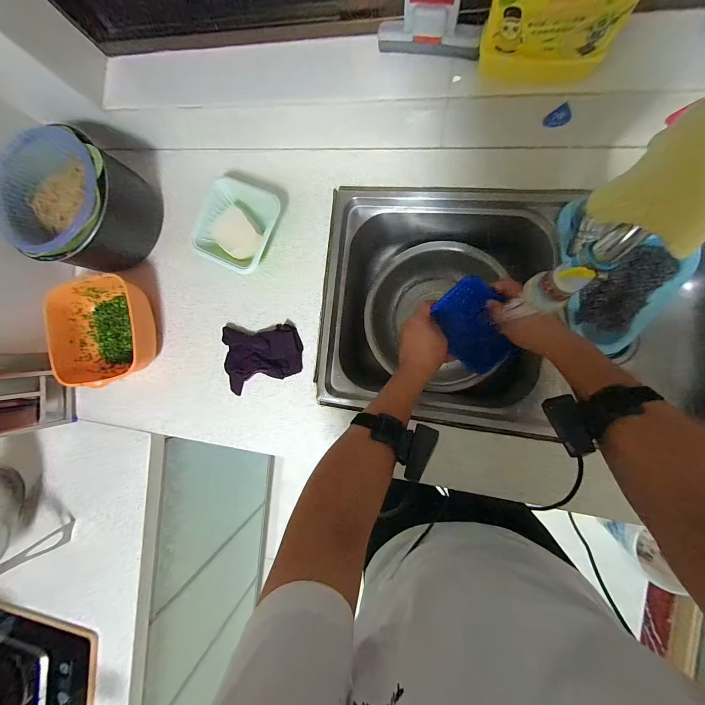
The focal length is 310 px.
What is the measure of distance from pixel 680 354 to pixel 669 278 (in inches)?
9.03

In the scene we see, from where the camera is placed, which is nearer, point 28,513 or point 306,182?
point 306,182

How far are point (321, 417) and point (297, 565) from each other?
30.2cm

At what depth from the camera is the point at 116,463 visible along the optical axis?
26.95 inches

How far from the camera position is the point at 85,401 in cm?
67.7

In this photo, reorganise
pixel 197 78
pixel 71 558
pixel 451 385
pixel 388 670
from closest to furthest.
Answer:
pixel 388 670 → pixel 451 385 → pixel 197 78 → pixel 71 558

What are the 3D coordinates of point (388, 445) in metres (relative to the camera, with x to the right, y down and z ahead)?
(0.045, 0.118, 0.389)

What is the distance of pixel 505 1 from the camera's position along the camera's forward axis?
1.094 feet

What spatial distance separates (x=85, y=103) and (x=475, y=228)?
2.514ft

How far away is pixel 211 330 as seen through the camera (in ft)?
2.052

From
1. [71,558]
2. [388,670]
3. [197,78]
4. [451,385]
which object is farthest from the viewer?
[71,558]

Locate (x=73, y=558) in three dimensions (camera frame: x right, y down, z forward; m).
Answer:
(-0.622, 0.459, 0.687)

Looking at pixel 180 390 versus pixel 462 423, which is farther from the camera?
pixel 180 390

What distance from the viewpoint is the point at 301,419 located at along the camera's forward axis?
59.9 cm

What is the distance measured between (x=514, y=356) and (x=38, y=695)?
125.1cm

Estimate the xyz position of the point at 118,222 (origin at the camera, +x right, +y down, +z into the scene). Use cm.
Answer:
(-45.4, -25.2, 59.7)

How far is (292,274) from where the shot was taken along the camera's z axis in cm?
59.6

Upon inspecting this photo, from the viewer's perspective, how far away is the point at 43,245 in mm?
548

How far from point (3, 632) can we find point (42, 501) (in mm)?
407

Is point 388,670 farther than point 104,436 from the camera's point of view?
No

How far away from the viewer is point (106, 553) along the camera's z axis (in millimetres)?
687

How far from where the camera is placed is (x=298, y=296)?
59.5cm

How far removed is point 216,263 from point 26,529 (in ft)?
2.452
